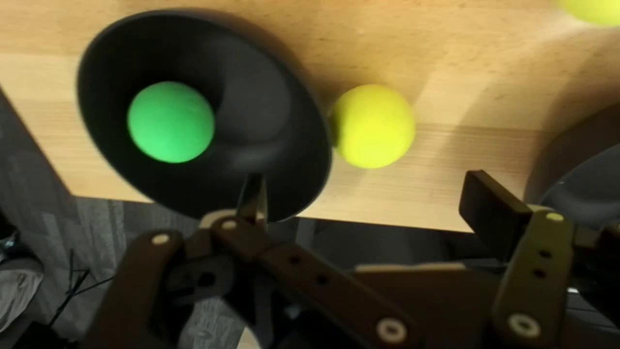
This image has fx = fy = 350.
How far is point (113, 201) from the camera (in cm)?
175.7
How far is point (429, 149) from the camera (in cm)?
29.2
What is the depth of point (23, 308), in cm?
224.8
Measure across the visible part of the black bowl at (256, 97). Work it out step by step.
Real size ≈ 16.5 cm
Edge pixels: (84, 53), (323, 187)
Size in the image = √((323 - 84)² + (187 - 53)²) = 274 px
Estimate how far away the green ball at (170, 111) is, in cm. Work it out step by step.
Real size ≈ 5.7 cm
Edge pixels: (170, 81), (170, 163)
Size in the image = 163 - 81 = 82 px
Distance from the camera = focal length · real size / size in the image = 350 · 5.7 / 82 = 24.3 cm
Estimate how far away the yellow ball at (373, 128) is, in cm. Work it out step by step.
Real size ≈ 5.7 cm
Edge pixels: (366, 84), (380, 167)
Size in the image = √((380 - 366)² + (167 - 84)²) = 84 px
Distance from the camera = focal length · real size / size in the image = 350 · 5.7 / 84 = 23.8 cm
